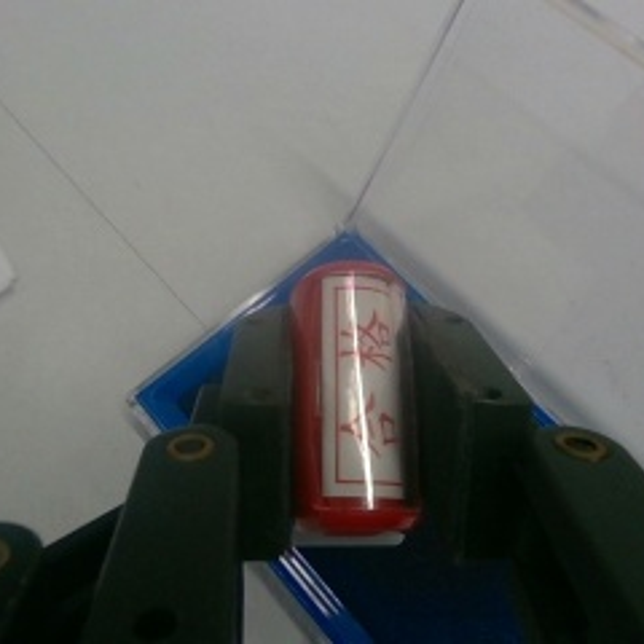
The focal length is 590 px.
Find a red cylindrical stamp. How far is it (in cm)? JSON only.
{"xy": [355, 427], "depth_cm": 8.5}
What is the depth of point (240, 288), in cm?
19.2
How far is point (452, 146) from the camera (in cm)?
21.4
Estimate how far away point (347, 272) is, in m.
0.10
